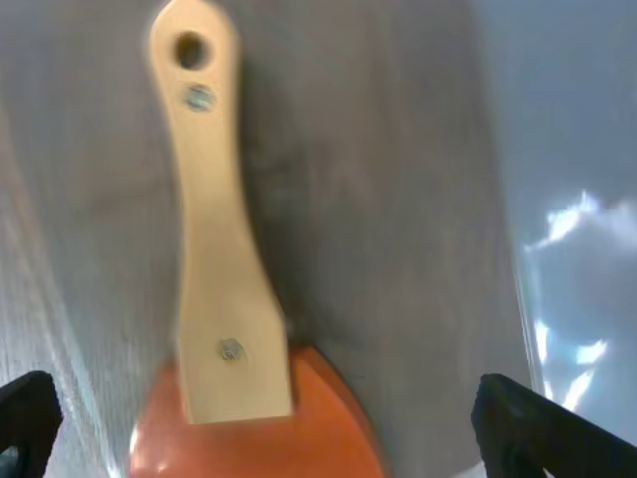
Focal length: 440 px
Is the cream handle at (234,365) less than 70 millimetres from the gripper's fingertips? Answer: yes
